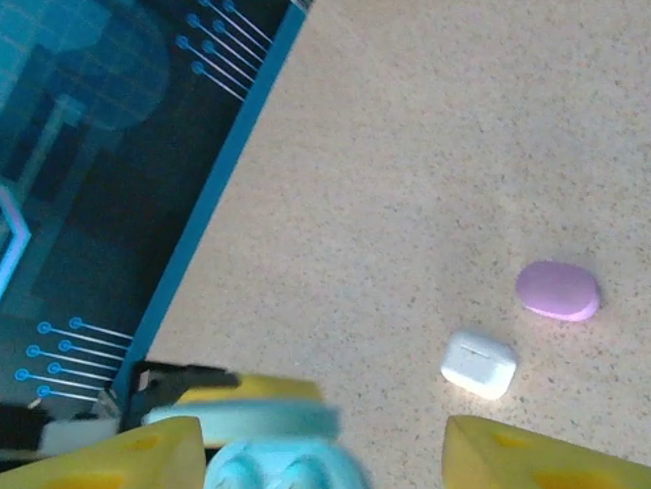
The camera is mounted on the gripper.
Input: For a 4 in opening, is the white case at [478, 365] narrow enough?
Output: yes
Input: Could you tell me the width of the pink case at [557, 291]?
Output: approx. 2.4 in
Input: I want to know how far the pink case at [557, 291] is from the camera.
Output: approx. 15.2 in
